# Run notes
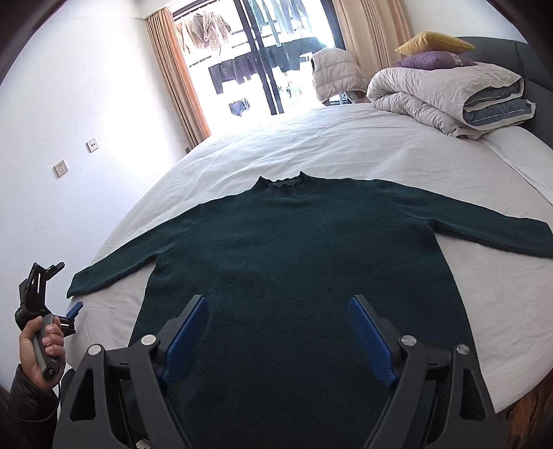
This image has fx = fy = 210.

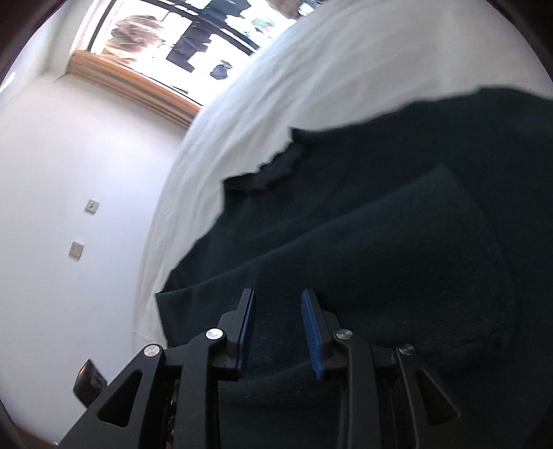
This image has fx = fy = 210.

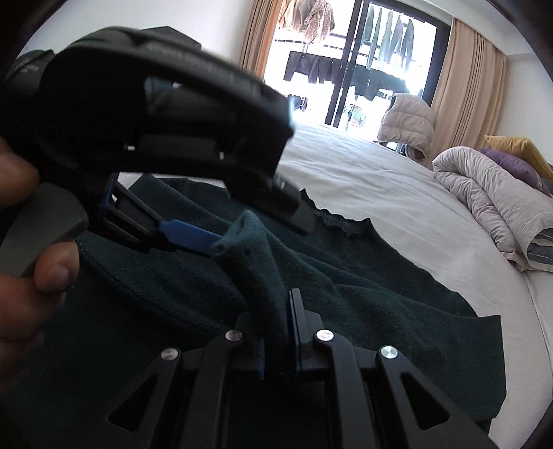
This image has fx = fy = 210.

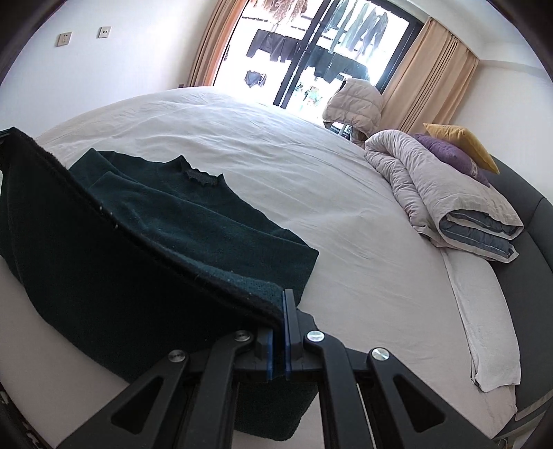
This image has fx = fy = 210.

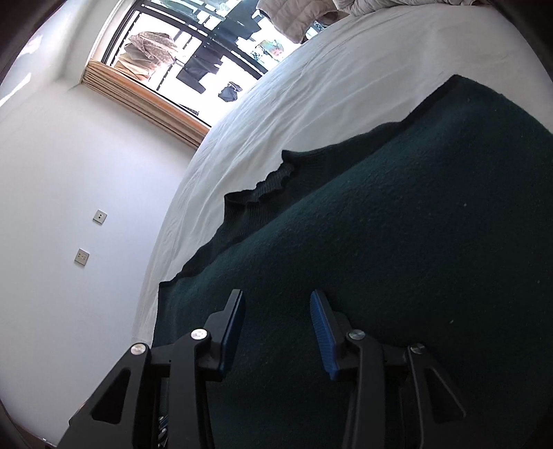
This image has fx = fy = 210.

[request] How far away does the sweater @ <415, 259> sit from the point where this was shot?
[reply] ~0.084 m
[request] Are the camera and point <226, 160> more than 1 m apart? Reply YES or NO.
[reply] NO
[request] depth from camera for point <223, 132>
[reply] ~0.708 m
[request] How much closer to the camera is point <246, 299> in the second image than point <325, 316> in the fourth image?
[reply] 0.186 m
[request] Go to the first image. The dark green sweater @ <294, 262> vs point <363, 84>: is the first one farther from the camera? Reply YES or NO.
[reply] NO
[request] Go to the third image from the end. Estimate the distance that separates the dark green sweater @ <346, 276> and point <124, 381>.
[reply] ~0.203 m
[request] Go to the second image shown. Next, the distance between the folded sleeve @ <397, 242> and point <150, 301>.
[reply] ~0.458 m
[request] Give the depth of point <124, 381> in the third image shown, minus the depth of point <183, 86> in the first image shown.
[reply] -1.683 m
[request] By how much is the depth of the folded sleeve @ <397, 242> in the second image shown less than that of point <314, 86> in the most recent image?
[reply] 0.227 m
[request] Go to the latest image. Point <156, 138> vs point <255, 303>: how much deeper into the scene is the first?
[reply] ~1.636 m
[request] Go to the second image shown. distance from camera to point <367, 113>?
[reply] ~0.140 m
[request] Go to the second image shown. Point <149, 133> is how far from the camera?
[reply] ~1.593 m
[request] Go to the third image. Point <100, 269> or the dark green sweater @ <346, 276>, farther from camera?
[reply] The dark green sweater @ <346, 276>
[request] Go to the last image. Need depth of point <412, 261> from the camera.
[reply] ~0.085 m
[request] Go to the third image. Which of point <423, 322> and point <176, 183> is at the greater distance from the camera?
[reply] Point <176, 183>
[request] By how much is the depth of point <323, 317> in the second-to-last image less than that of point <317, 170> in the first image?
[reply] 0.230 m
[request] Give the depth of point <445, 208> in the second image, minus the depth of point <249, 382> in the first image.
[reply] -0.107 m
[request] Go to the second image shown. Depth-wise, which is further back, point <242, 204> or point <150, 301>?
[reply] Point <150, 301>
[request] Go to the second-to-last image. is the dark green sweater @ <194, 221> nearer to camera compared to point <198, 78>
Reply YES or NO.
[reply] YES
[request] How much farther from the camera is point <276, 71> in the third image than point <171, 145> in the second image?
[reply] 0.812 m
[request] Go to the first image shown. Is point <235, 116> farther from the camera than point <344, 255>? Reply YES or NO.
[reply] YES
